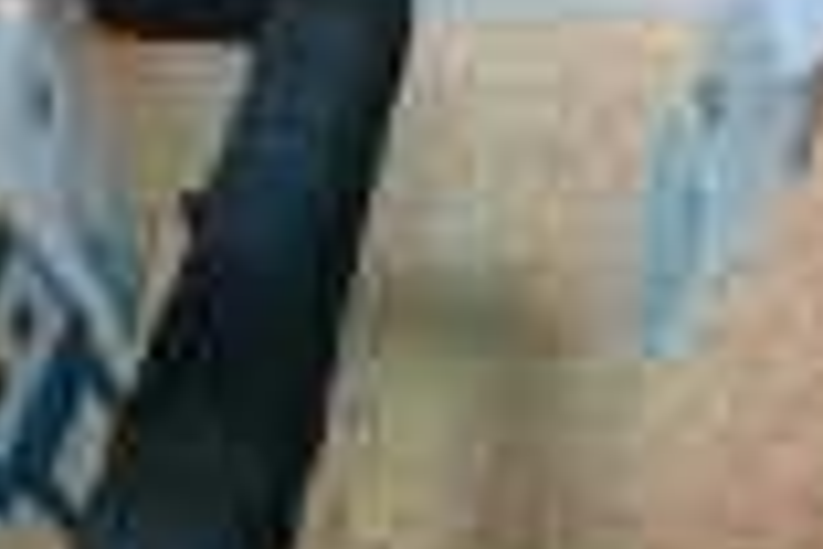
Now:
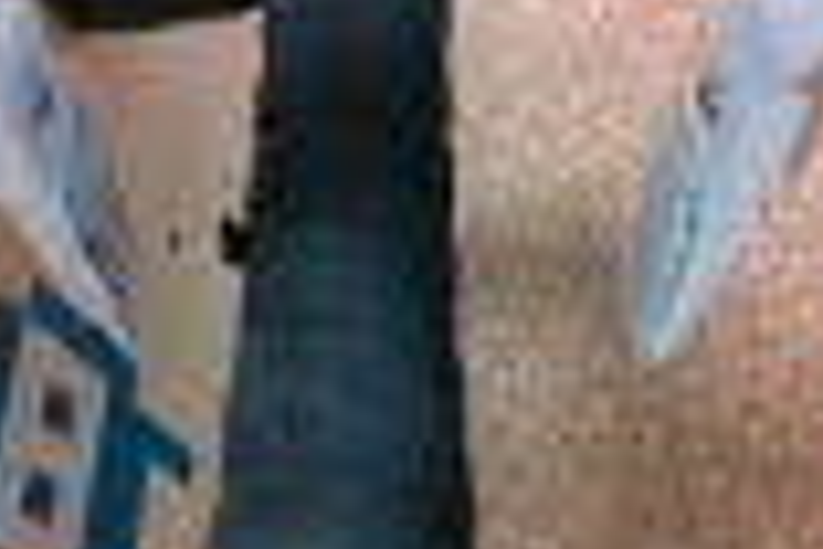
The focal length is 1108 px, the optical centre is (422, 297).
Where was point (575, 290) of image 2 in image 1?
[484, 341]
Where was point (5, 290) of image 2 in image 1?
[6, 215]
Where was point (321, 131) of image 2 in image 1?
[278, 138]
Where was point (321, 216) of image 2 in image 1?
[263, 198]
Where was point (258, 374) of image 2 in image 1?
[187, 299]
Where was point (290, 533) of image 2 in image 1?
[183, 408]
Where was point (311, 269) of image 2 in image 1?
[245, 233]
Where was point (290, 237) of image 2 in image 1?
[236, 208]
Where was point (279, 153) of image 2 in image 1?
[243, 147]
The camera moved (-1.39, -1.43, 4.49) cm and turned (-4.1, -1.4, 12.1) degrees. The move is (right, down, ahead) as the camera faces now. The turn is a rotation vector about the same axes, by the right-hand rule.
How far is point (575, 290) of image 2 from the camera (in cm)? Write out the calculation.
Match in image 1: (484, 341)
Lens distortion: small
Corrected for the turn = (484, 341) rotated by (4.1, 1.4, -12.1) degrees = (511, 245)
Parallax in x = 511 - 575 = -64 px
Pixels from centre = 511 - 422 = 89 px
Depth = (focal length * move right - pixels from centre * move ahead) / parallax = (1108 * (-1.39) - 89 * 4.49) / (-64) = (-1540.12 - 399.61) / (-64) = -1939.73 / (-64) = 30.3 cm
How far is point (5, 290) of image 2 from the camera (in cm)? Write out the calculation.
Match in image 1: (6, 215)
Lens distortion: small
Corrected for the turn = (6, 215) rotated by (4.1, 1.4, -12.1) degrees = (18, 223)
Parallax in y = 223 - 290 = -67 px
Pixels from centre = 223 - 297 = -74 px
Depth = (focal length * move down - pixels from centre * move ahead) / parallax = (1108 * (-1.43) - (-74) * 4.49) / (-67) = (-1584.44 - (-332.26)) / (-67) = -1252.18 / (-67) = 18.7 cm
